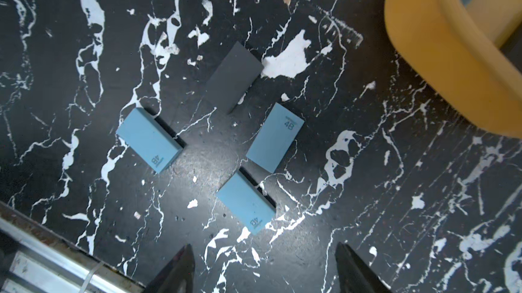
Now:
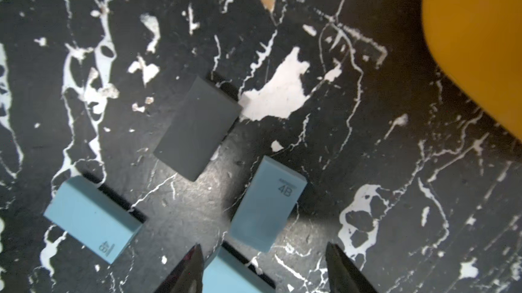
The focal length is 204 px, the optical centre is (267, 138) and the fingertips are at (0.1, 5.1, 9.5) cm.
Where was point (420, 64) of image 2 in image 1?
[385, 48]
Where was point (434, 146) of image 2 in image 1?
[393, 106]
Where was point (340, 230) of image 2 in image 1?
[326, 164]
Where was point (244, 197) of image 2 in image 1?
[258, 133]
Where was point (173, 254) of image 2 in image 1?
[202, 175]
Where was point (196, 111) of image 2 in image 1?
[233, 65]
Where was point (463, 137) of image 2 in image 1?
[413, 100]
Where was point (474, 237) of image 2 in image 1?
[421, 176]
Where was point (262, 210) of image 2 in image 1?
[270, 141]
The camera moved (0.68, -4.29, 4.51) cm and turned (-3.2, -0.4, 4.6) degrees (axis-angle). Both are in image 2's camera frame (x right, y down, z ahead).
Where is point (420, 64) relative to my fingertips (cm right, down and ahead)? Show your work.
In image 1: (385, 48)
Lens distortion: small, but non-square pixels can throw off triangulation
Depth by eye ~ 9.9 cm
Right of the camera ~ 7.5 cm
Down from the camera ~ -3.4 cm
Offset = (right, down, depth) - fingertips = (7.5, -3.4, 9.9) - (0.1, 5.1, 9.5) = (7.4, -8.5, 0.4) cm
Between the fingers? no
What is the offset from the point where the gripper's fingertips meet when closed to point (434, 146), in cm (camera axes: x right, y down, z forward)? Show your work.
In image 1: (393, 106)
Lens distortion: small
Without the rotation = (393, 106) rotated by (3.2, 0.4, -4.6) degrees = (393, 84)
Shift in y = 84 - 146 = -62 px
Pixels from centre = 84 - 138 = -54 px
Depth = (focal length * move down - pixels from centre * move ahead) / shift = (204 * (-4.29) - (-54) * 4.51) / (-62) = (-875.16 - (-243.54)) / (-62) = -631.62 / (-62) = 10.2 cm
Right of the camera = (x - centre x) * depth / focal length = (434 - 267) * 10.2 / 204 = 8.3 cm
Down from the camera = (y - centre y) * depth / focal length = (146 - 138) * 10.2 / 204 = 0.4 cm
Offset = (right, down, depth) - fingertips = (8.3, 0.4, 10.2) - (0.1, 5.1, 9.5) = (8.2, -4.7, 0.7) cm
Between the fingers? no
